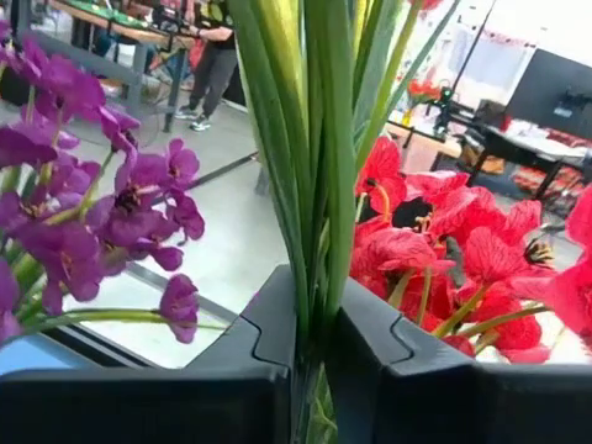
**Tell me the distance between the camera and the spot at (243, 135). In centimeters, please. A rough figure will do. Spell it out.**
four hundred sixteen centimetres

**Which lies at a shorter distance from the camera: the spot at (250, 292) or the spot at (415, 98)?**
the spot at (250, 292)

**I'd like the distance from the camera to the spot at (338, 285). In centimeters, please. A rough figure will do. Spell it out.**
nine centimetres

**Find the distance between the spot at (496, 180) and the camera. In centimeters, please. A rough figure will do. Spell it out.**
three hundred thirty-six centimetres

